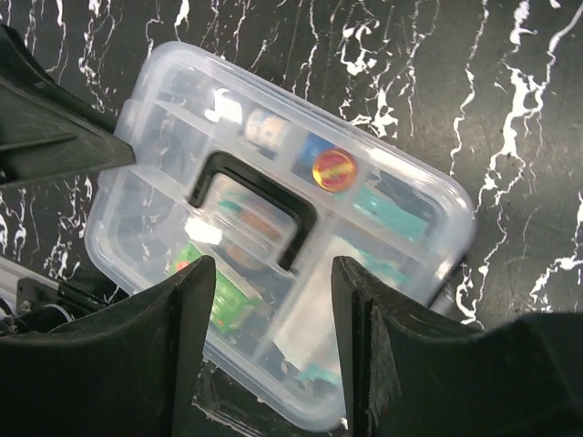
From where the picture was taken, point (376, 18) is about 29 cm away.
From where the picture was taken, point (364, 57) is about 30 cm away.
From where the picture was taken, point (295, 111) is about 19 cm away.
